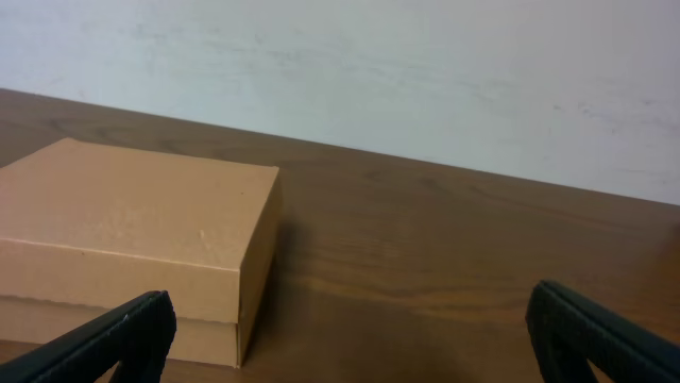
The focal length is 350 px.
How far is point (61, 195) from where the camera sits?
0.236m

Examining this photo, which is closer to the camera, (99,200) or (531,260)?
(99,200)

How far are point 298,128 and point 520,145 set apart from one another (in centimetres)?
38.8

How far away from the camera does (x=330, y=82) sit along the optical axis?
1.885ft

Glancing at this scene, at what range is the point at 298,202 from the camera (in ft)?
1.487

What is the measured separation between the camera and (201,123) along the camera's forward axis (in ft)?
2.088

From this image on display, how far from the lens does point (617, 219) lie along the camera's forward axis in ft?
1.746

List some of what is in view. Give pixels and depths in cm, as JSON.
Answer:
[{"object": "white wall", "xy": [426, 73], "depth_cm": 55.1}, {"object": "container", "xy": [126, 239], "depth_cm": 20.9}]

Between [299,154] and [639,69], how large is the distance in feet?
1.751

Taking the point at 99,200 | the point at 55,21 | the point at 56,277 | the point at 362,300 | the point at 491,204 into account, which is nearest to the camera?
the point at 56,277

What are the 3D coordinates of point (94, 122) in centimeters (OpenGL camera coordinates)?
(-41.2, 11.4, -57.9)

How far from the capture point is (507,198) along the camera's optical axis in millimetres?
545

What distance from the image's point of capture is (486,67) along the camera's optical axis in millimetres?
536

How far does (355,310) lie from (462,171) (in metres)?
0.386

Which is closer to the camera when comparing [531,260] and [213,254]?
[213,254]

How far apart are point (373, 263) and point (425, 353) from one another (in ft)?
0.359

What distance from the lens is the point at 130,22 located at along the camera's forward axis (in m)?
0.573

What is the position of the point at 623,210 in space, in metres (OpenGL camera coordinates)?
(0.473, -0.033, -0.564)
